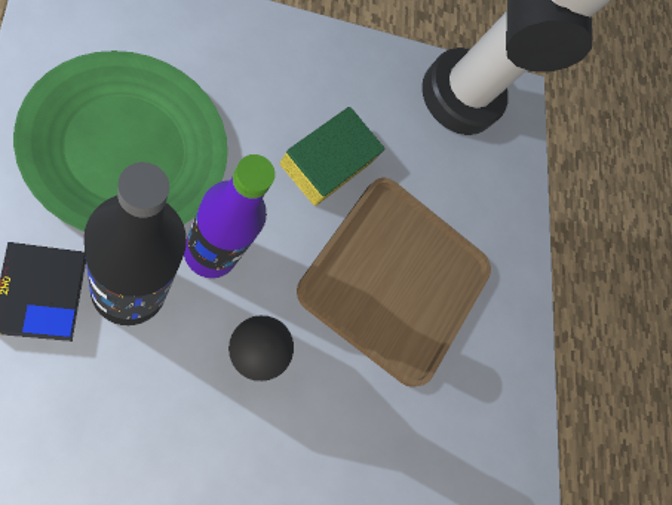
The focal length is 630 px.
Q1. Camera-to-spot at [487, 502] range in mm? Roughly is fine. Digits only.
A1. 722

Q2. Estimate depth: the spot at [55, 495]. (in mm) Roughly is fine. Digits only.
A2. 583

Q3. How distant is the spot at [487, 502] from the plate at [114, 131] in mm? Roughly is fine. Digits only.
A3. 587

Q4. The ball at [261, 348] is how far from the camera in mm? Roughly is fine. Digits only.
A4. 616

Q5. Along the viewing direction, how far away is the bottle at [229, 219] in mm? Roughly is fine. Digits only.
A5. 533

